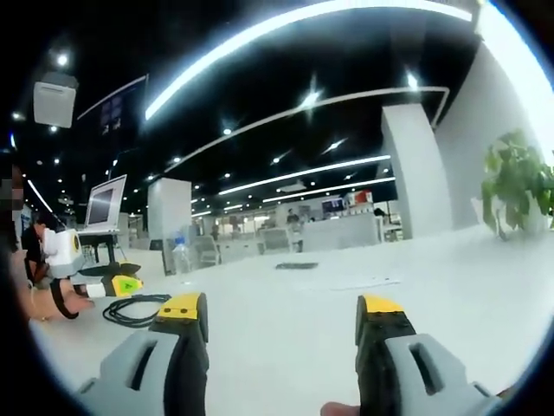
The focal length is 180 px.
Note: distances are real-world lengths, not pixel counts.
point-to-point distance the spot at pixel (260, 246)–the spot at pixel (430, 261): 2.45 m
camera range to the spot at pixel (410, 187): 2.12 m
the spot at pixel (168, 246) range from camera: 3.59 m
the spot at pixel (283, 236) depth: 2.47 m
